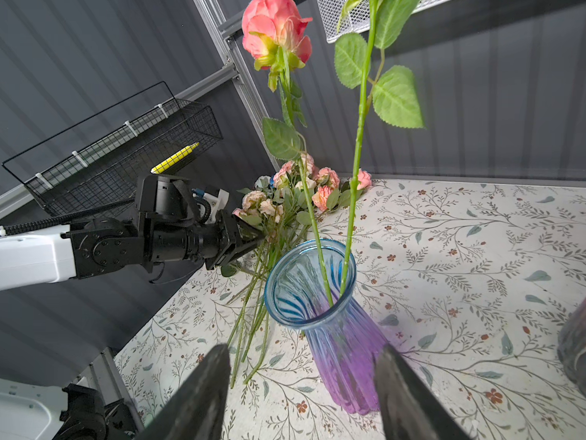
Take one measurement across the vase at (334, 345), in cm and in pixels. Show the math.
Real size ≈ 21.8 cm
Edge pixels: (296, 247), (362, 414)
Apparent size = √((362 − 296)² + (414 − 247)²) = 180 px
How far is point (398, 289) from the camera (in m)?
0.460
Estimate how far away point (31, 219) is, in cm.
53.9
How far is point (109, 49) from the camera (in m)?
0.601
